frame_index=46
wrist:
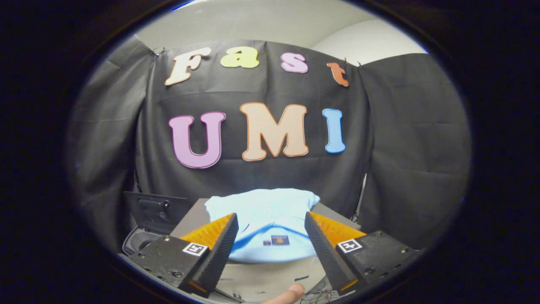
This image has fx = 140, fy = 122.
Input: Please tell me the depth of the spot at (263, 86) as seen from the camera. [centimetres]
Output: around 62.5 cm
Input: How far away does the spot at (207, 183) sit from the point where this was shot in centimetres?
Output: around 62.7 cm
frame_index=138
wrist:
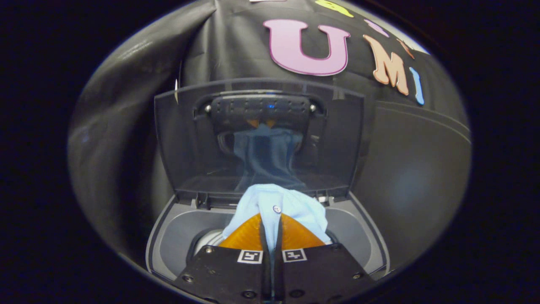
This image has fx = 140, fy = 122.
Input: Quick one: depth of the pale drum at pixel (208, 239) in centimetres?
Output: around 20.7 cm
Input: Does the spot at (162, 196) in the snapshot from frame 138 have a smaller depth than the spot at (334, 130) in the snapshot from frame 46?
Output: yes
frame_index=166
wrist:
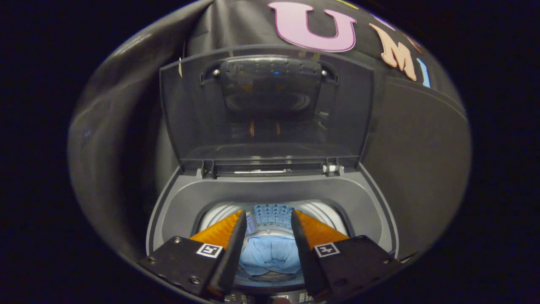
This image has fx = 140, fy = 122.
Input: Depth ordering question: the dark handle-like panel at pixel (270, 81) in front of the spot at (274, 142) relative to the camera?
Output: yes
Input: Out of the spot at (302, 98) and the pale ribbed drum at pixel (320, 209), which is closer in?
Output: the spot at (302, 98)
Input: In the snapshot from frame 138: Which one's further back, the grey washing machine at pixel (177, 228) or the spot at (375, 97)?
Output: the spot at (375, 97)
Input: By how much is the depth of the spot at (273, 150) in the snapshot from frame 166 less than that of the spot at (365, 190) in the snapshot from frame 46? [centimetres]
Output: 69.0 cm
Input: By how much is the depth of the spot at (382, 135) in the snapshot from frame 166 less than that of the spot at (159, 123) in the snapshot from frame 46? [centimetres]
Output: 32.6 cm
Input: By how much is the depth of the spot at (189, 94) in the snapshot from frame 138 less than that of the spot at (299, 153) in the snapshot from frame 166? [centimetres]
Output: 7.7 cm
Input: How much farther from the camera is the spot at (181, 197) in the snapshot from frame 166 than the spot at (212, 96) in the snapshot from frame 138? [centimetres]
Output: 2.8 cm
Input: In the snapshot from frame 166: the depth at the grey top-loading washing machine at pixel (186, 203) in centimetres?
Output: around 18.8 cm
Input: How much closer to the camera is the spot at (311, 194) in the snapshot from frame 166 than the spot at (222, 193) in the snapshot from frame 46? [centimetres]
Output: 39.8 cm
